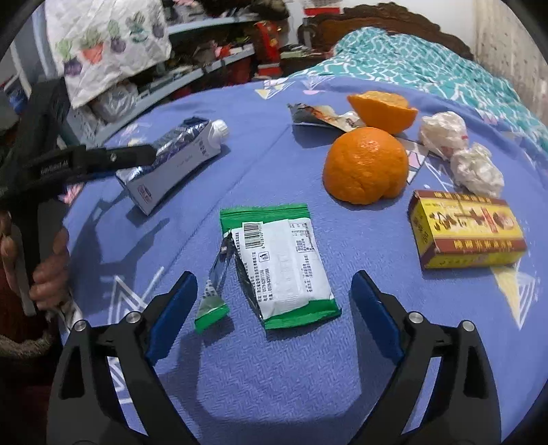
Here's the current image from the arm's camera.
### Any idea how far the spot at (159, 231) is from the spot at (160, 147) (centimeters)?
approximately 8.5 centimeters

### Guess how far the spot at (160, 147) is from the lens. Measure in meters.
approximately 0.183 meters

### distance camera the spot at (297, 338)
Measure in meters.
approximately 0.106 meters

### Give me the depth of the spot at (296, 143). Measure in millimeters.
approximately 234 millimeters

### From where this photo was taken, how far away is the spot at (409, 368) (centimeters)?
approximately 4.2 centimeters

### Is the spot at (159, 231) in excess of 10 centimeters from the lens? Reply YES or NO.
YES

